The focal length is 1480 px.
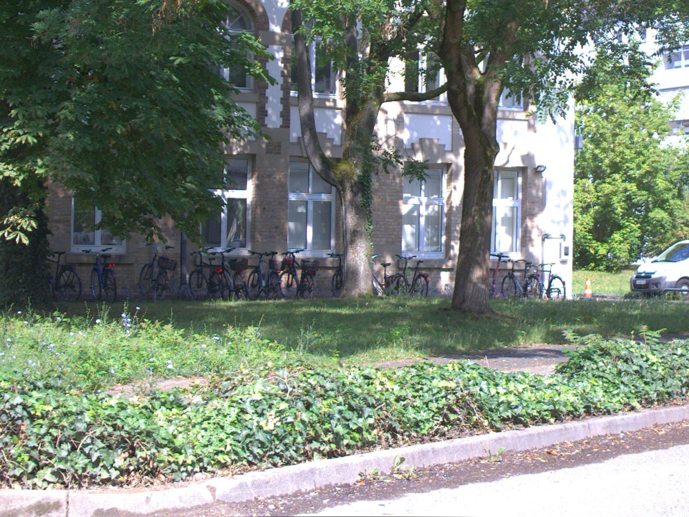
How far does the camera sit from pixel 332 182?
34.9 metres

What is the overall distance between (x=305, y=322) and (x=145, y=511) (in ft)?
38.3

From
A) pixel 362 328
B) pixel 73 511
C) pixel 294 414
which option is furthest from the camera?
pixel 362 328

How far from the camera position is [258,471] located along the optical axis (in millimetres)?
7841

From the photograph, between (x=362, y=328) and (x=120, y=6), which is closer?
(x=120, y=6)

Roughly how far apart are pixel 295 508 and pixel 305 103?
2656 cm

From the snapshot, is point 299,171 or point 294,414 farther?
point 299,171

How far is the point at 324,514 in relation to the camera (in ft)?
24.7

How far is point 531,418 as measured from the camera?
10.1 m

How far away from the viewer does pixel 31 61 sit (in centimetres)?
1780

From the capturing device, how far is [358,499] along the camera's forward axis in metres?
8.00

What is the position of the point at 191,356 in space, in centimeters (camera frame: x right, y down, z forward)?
(-144, 92, 1390)

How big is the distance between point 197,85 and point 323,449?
1162 centimetres

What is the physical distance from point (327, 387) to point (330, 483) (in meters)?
0.69

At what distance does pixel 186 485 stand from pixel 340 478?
1.15 m

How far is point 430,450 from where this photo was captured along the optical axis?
8901mm

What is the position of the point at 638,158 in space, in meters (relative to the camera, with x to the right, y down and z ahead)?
(10.20, -3.43, 51.23)

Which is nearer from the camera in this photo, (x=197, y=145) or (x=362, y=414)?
(x=362, y=414)

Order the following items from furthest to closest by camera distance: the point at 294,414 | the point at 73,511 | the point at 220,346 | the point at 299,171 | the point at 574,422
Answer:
the point at 299,171 → the point at 220,346 → the point at 574,422 → the point at 294,414 → the point at 73,511

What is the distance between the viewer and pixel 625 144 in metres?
52.1

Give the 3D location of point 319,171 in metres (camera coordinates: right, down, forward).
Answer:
(-0.60, -2.03, 34.70)

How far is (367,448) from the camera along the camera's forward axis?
8.67 m

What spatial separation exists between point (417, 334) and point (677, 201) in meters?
37.0
